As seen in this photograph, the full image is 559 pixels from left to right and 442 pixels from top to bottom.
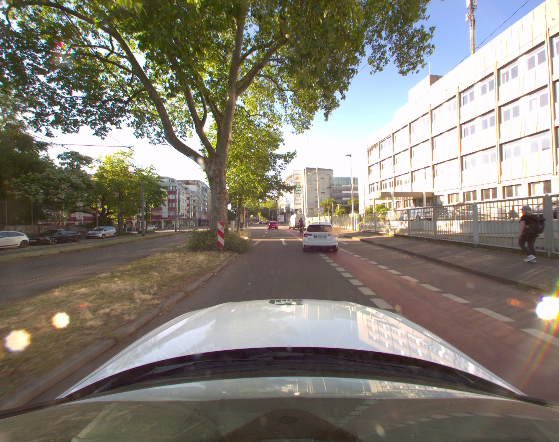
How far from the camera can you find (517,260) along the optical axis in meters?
6.50

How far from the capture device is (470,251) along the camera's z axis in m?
8.37

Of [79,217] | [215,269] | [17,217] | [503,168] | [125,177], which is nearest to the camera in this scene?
[215,269]

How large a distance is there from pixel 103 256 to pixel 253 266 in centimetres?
892

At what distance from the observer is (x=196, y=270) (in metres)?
6.02

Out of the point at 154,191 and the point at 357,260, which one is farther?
the point at 154,191

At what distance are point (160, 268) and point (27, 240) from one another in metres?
21.1

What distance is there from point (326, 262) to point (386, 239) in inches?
340

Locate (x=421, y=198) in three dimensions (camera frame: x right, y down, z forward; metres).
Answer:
(25.28, -3.91, 38.32)

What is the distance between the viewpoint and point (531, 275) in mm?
4993

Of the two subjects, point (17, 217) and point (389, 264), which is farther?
point (17, 217)

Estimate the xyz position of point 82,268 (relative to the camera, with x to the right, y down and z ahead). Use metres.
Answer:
(-7.50, 1.79, 7.82)

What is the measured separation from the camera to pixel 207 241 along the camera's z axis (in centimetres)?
969

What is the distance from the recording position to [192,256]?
8175 millimetres

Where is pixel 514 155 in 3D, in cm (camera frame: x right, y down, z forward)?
(2765, -754, 2501)

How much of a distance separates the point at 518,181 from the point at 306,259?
104 ft

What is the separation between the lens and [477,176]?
28.8 meters

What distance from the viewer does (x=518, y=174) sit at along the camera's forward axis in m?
24.4

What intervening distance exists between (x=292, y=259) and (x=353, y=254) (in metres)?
3.06

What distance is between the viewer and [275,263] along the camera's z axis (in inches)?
297

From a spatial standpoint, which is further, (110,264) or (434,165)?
(434,165)

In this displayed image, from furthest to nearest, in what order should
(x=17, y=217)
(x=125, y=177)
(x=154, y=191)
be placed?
(x=154, y=191) > (x=125, y=177) > (x=17, y=217)

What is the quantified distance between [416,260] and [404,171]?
40396 mm
